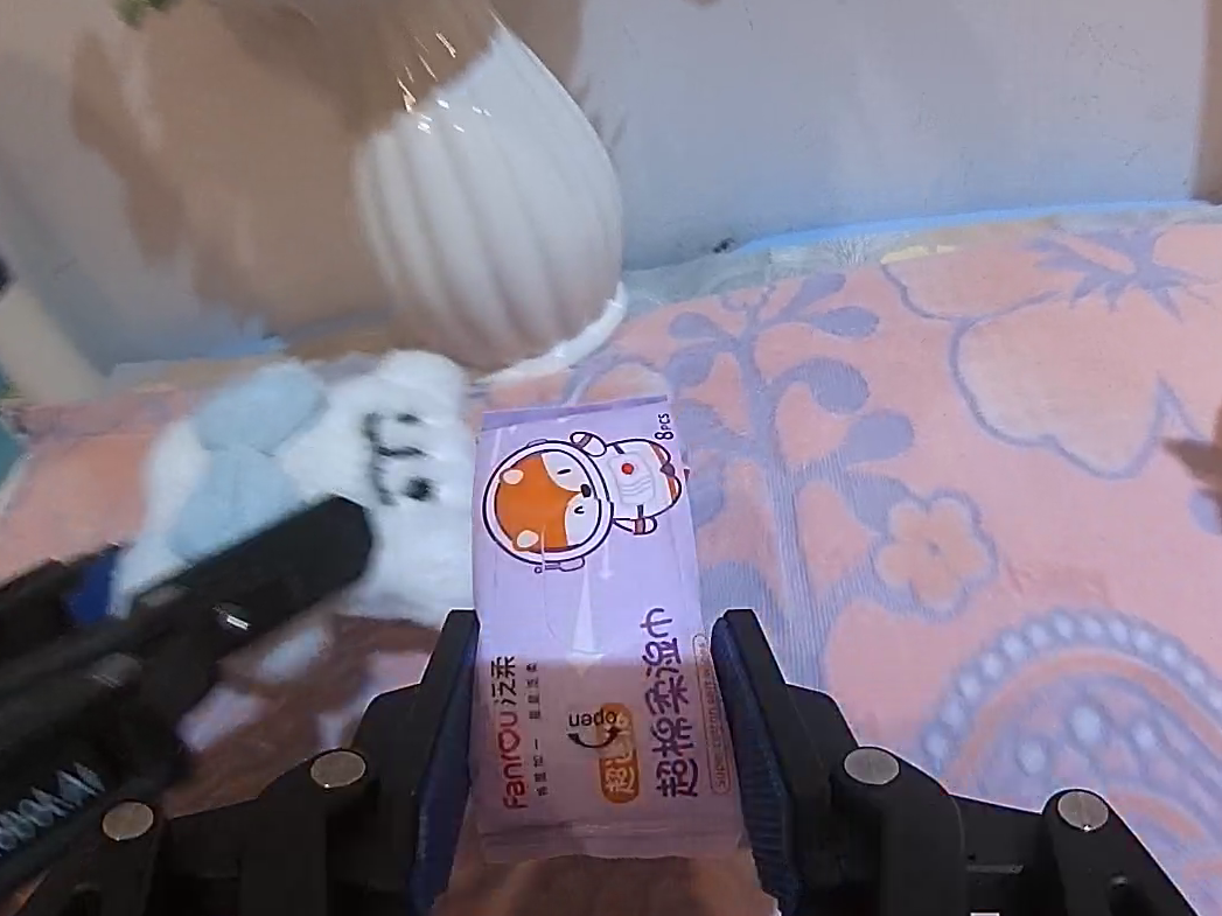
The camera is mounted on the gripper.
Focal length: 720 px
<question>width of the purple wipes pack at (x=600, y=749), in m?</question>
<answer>About 0.035 metres</answer>
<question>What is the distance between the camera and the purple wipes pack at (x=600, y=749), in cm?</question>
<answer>About 9.8 centimetres</answer>
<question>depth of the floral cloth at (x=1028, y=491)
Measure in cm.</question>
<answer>About 15.7 centimetres</answer>
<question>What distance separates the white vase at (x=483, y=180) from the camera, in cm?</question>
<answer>About 19.9 centimetres</answer>
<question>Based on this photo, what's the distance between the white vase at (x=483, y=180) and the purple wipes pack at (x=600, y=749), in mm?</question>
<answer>About 162 millimetres</answer>
